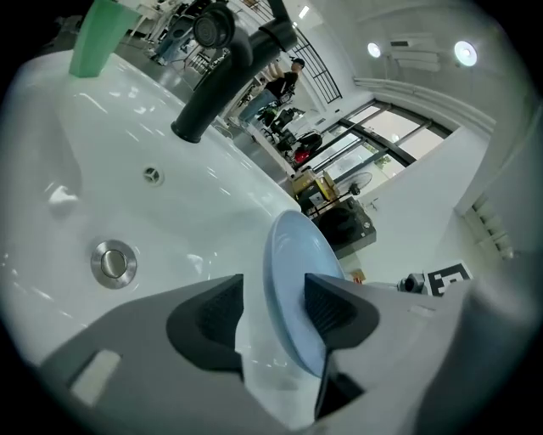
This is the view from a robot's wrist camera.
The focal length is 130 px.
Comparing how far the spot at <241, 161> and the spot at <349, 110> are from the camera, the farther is the spot at <349, 110>.
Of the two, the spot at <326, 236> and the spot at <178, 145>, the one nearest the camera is the spot at <178, 145>.
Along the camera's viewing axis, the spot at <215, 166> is 16.6 centimetres out.
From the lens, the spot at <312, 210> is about 243.4 centimetres away.
